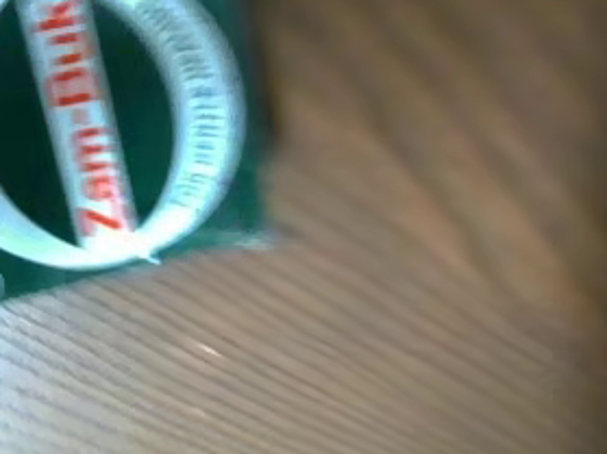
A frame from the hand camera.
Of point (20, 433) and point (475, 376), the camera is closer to point (20, 433).
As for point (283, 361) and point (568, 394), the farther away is point (568, 394).
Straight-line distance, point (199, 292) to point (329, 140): 49 mm.
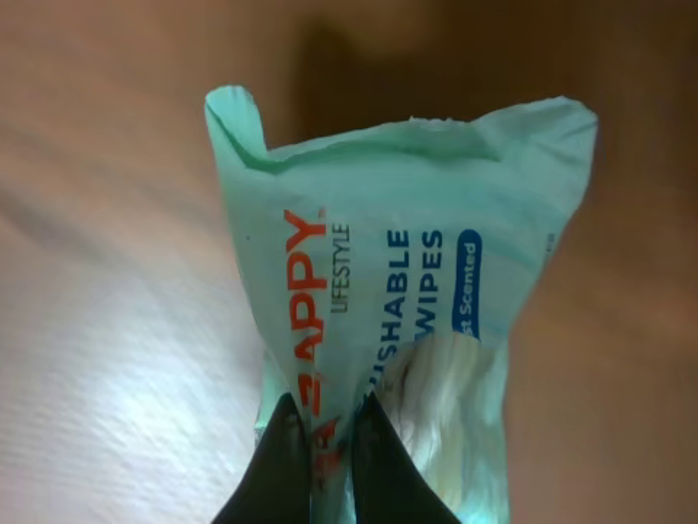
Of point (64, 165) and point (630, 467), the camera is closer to point (64, 165).
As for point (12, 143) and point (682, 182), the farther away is point (682, 182).
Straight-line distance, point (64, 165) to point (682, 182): 182 mm.
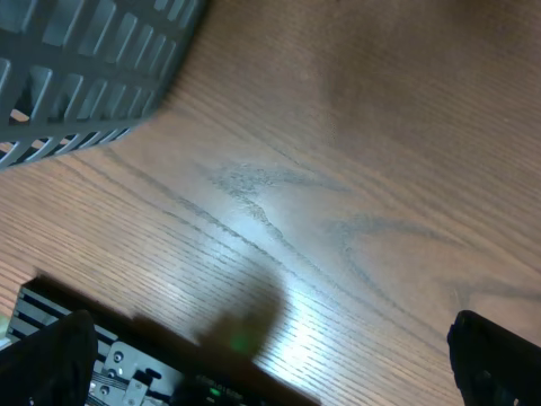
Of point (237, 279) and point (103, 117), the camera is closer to point (103, 117).
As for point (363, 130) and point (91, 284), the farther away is point (91, 284).
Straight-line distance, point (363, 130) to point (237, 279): 166 mm.
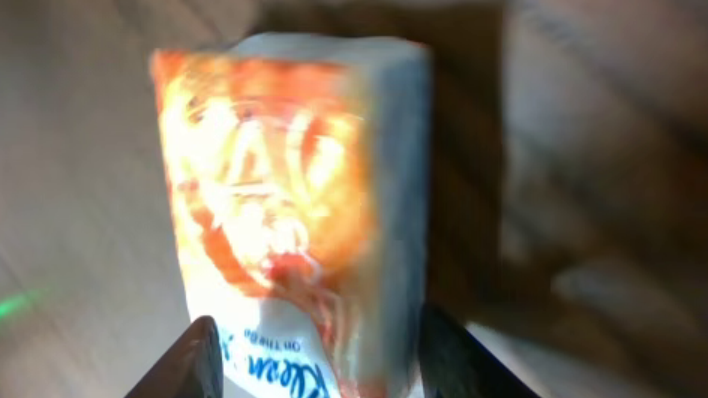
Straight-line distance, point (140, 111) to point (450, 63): 99 mm.
